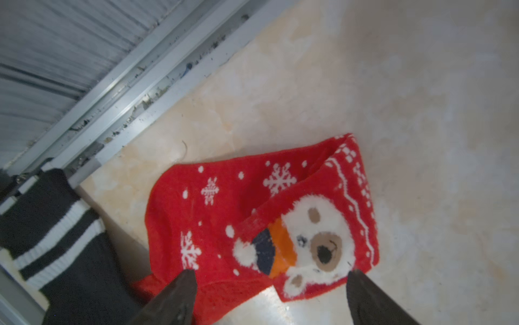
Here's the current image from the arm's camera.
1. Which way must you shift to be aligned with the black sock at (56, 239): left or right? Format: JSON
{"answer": "left"}
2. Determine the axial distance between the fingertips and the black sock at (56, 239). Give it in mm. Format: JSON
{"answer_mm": 38}
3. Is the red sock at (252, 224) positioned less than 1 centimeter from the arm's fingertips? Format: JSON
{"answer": false}
